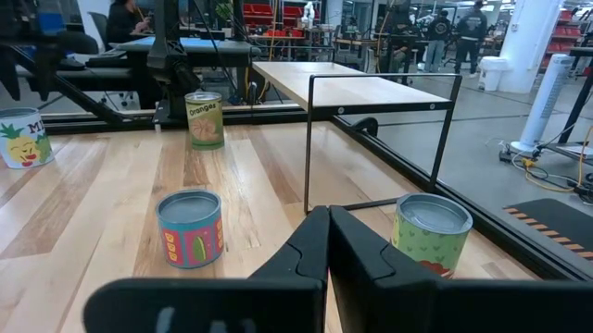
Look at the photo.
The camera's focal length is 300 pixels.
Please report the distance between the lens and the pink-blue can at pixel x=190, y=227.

0.288 meters.

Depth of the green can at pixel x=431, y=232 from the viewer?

0.250 meters.

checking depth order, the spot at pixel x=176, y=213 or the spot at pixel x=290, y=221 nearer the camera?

The spot at pixel x=176, y=213.

